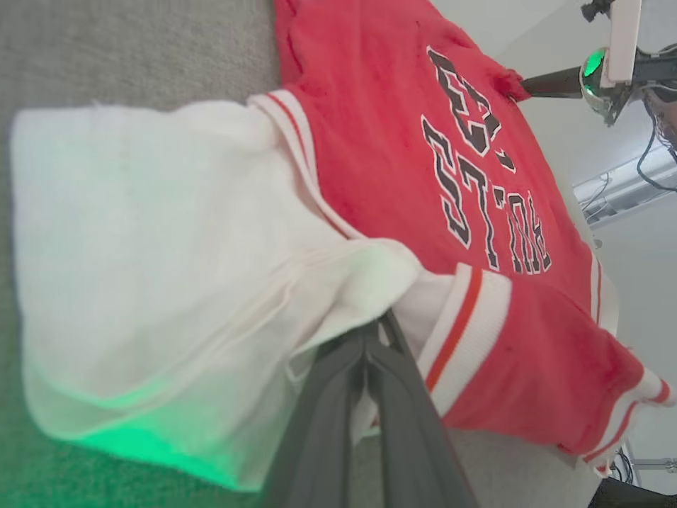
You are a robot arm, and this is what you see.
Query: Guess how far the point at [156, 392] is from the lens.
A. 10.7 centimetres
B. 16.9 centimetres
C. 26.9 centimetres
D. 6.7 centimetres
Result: D. 6.7 centimetres
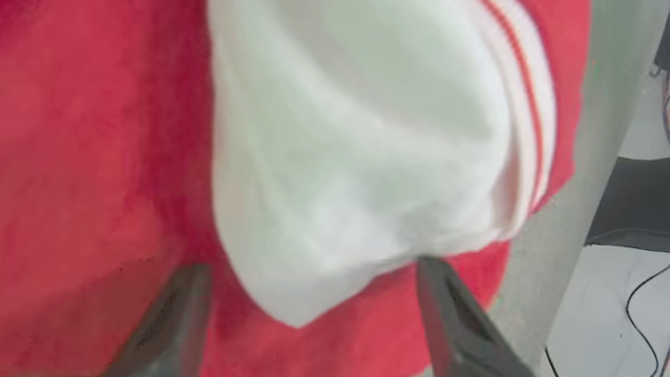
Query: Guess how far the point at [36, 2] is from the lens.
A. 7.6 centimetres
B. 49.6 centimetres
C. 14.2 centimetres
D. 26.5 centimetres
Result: A. 7.6 centimetres
